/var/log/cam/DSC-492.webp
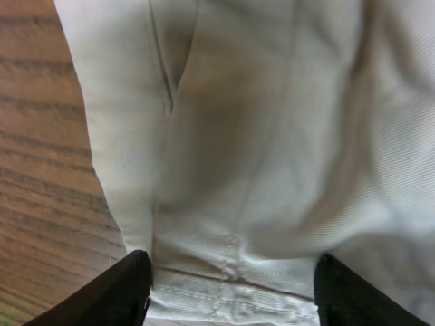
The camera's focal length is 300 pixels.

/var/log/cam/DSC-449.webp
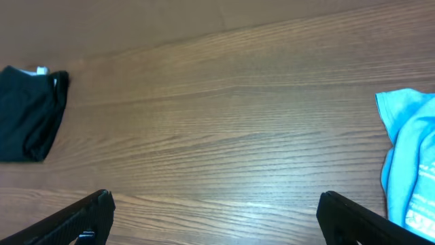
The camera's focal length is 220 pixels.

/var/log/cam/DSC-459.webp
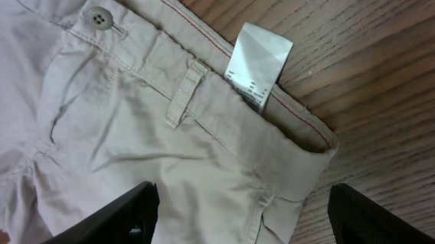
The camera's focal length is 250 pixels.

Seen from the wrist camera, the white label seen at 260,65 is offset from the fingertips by 0.012 m right.
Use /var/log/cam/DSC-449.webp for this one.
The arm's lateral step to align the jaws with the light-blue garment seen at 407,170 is 0.254 m right.
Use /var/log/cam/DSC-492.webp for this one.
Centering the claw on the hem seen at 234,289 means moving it 0.001 m right and 0.011 m down.
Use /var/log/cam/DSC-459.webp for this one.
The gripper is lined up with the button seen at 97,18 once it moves 0.107 m left and 0.054 m up.
